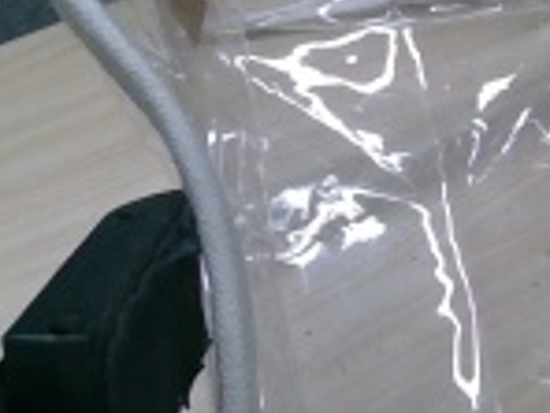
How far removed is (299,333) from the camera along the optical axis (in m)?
0.291

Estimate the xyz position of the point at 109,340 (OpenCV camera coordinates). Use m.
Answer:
(-0.014, 0.012, 0.073)

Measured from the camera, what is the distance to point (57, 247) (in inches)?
12.20

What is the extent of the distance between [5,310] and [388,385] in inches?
5.46

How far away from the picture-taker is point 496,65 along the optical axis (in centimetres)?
34.3

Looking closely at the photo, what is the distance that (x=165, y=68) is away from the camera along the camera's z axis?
13.60 inches

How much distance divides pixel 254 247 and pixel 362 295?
0.045 m

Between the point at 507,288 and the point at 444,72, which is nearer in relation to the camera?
the point at 507,288

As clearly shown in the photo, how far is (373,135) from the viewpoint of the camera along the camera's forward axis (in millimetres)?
328

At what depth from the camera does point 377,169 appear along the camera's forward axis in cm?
32.1

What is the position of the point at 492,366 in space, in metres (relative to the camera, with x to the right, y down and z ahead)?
(0.078, 0.057, 0.283)

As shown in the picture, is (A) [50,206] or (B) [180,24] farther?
(B) [180,24]

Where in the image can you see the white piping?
[206, 225]

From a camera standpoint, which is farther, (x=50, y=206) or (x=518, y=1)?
(x=518, y=1)

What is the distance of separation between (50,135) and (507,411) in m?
0.205

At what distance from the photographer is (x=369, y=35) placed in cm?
35.2

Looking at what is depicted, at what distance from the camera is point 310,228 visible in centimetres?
31.0

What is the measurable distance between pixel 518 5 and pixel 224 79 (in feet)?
0.450
